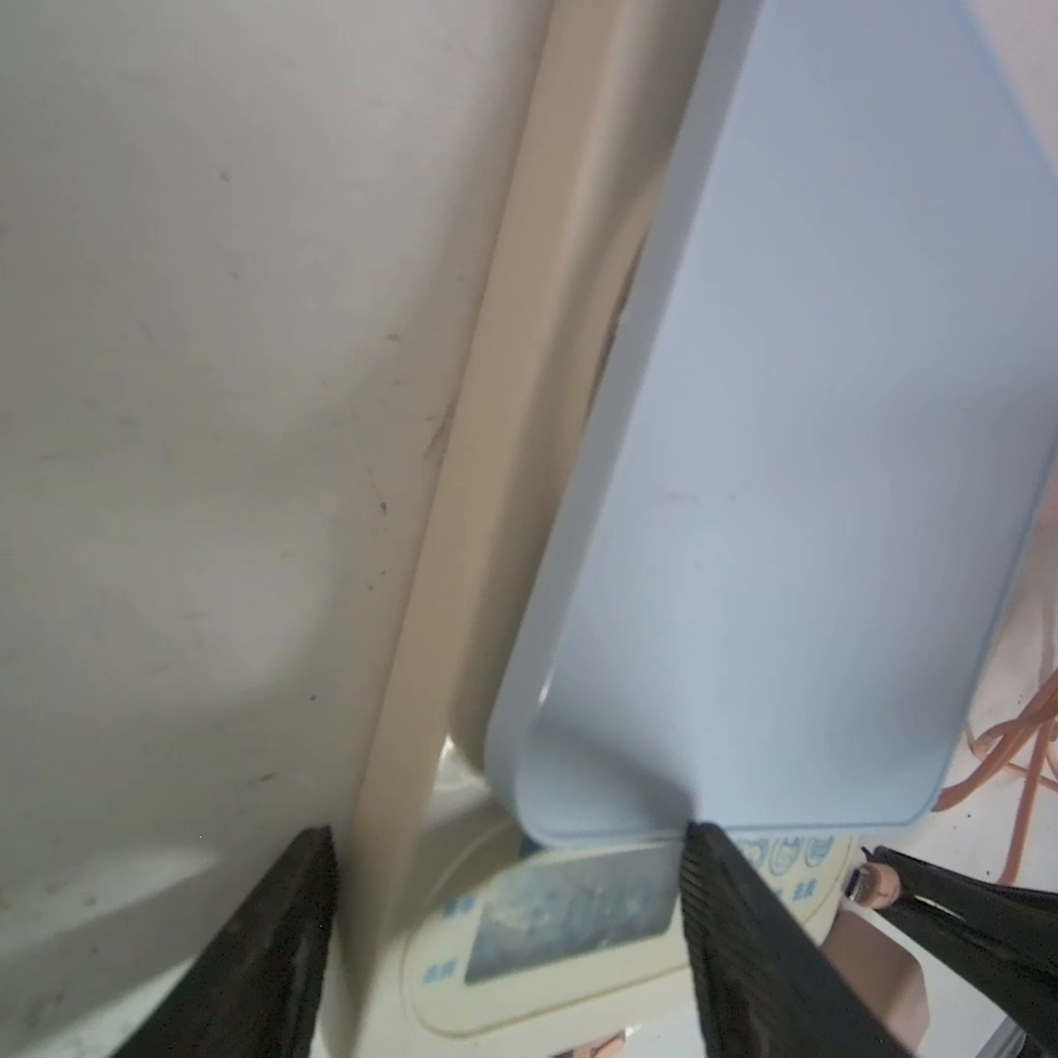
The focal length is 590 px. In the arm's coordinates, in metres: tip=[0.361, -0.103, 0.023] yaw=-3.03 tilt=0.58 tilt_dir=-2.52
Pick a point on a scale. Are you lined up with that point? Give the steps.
Scale: at (508, 945)
Spot straight below the gripper: (513, 857)
Gap right in the picture ≈ -0.003 m
Gap up in the picture ≈ -0.011 m
Picture right, in the arm's axes = (cos(yaw), sin(yaw)) = (cos(-3.03), sin(-3.03)) = (-0.994, -0.111)
Picture up, in the arm's axes = (-sin(yaw), cos(yaw)) = (0.111, -0.994)
Move = gap right * picture right + gap up * picture up = -0.003 * (-0.994, -0.111) + (-0.011) * (0.111, -0.994) = (0.002, 0.011) m
Goal = tip + move = (0.361, -0.103) + (0.002, 0.011) = (0.363, -0.092) m
Distance to move = sqrt(0.002^2 + 0.011^2) = 0.011 m
Lined up (within 0.02 m)? 0.011 < 0.02, so yes
